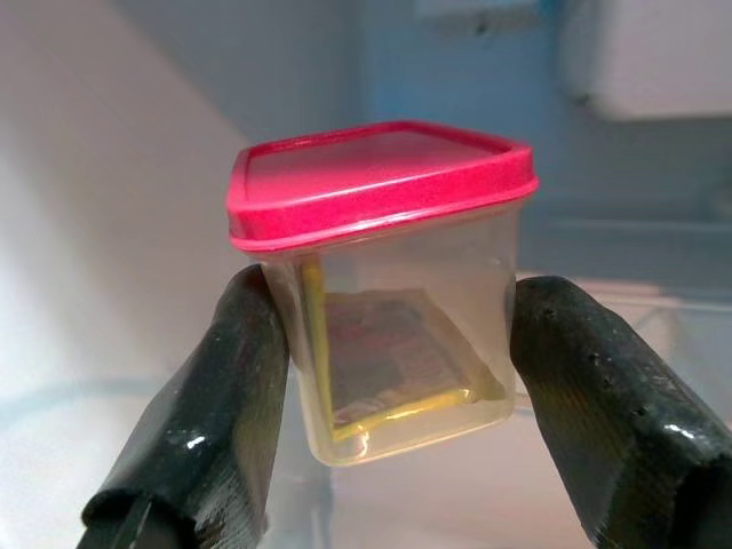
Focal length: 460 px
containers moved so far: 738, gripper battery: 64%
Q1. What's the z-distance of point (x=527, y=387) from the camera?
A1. about 3.6 inches

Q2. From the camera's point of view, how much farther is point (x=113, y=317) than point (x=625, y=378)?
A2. about 3.7 inches

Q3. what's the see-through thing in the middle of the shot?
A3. It's a small plastic storage container with a lid.

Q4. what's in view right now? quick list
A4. A clear plastic container with a pinkish-red lid and packets inside, two black gripper fingers, and a blurry pale interior behind them.

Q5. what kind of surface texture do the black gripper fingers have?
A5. They look shiny with a fine mesh-like or ridged texture on the parts facing inward.

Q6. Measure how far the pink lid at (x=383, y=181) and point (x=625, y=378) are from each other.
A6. about 1.8 inches

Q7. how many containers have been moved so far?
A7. 738 containers

